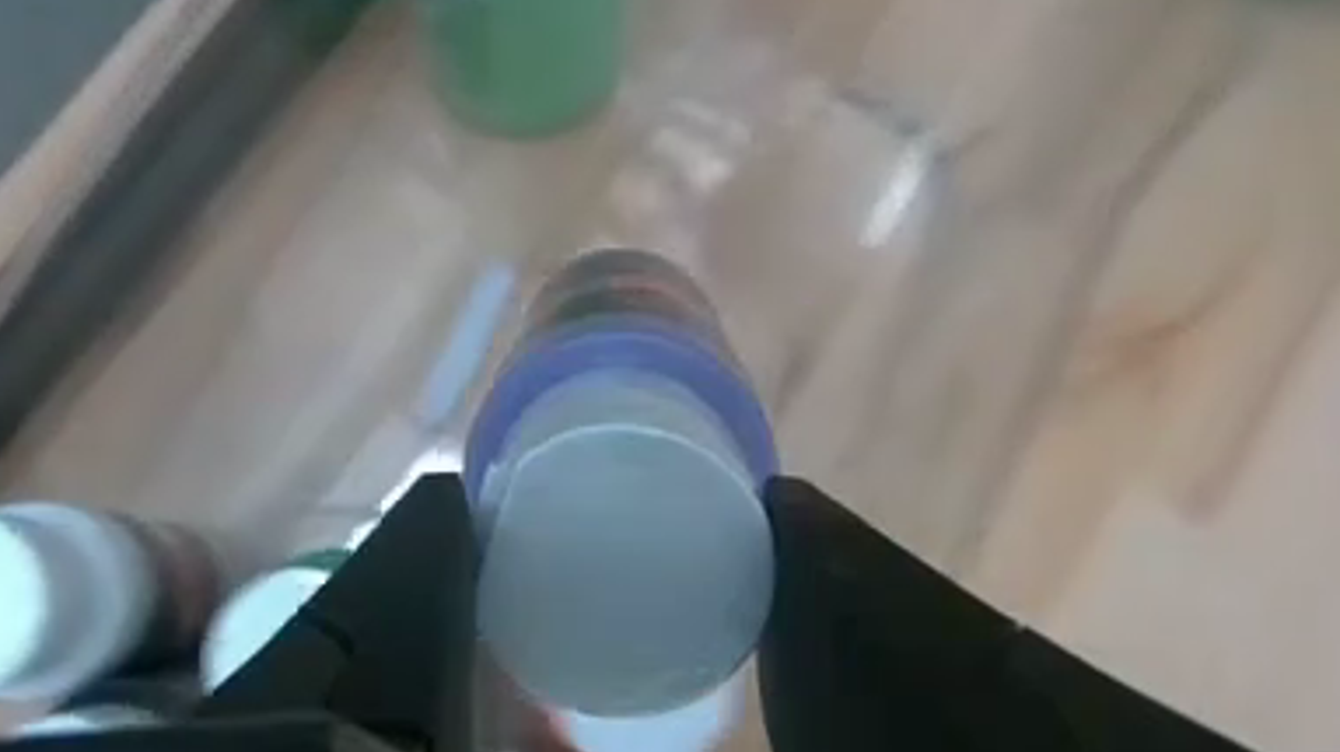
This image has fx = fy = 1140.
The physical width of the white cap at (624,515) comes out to 2.4 cm.
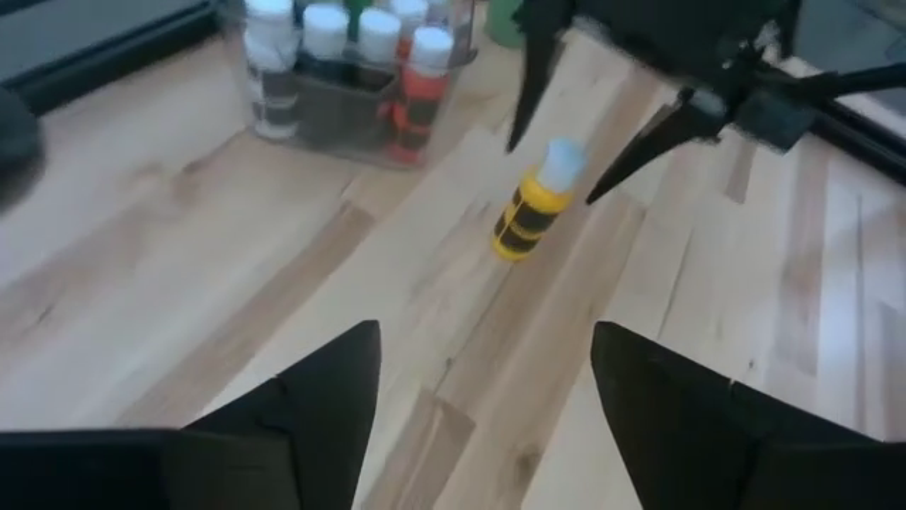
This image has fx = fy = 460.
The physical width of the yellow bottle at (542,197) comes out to 3.0 cm.
